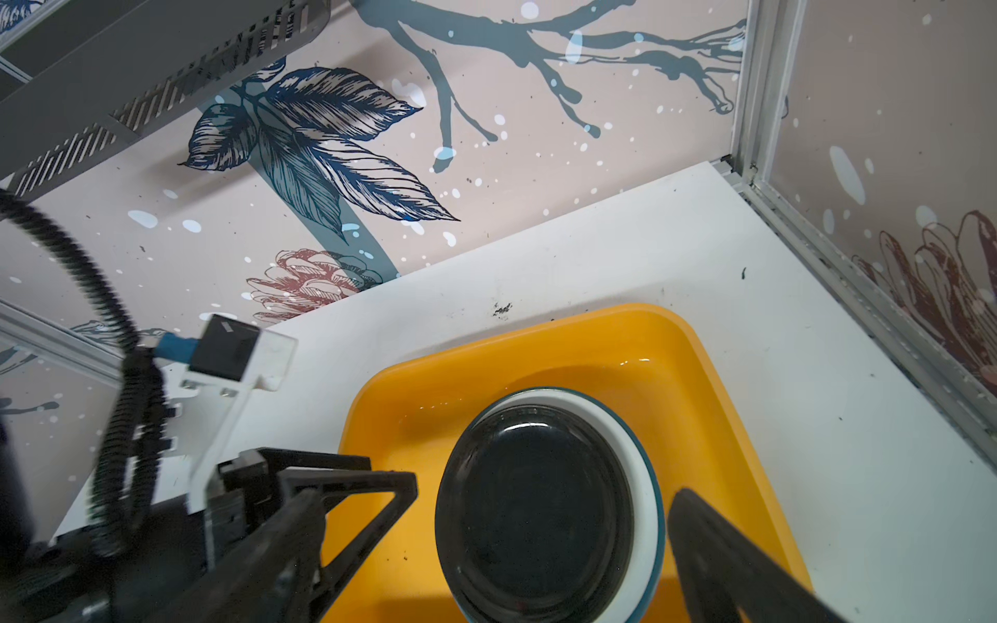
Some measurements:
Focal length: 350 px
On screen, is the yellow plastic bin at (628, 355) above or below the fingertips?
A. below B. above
B
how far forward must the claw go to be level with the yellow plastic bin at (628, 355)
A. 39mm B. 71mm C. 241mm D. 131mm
C
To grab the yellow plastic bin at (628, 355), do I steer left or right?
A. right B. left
A
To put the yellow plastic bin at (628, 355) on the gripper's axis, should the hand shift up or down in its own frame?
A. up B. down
B
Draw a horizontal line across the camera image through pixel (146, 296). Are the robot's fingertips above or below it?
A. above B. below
B
